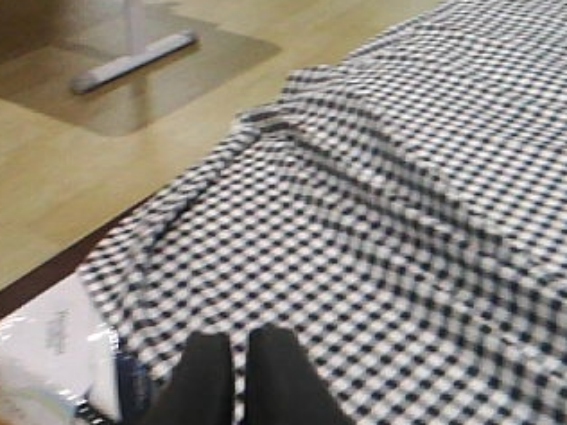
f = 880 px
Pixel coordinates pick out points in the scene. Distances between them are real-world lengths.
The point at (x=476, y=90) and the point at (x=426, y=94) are eight centimetres apart.
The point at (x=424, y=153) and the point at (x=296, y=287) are thirty-two centimetres apart.
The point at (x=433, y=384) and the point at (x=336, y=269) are seventeen centimetres apart.
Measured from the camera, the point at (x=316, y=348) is seventy-eight centimetres away.
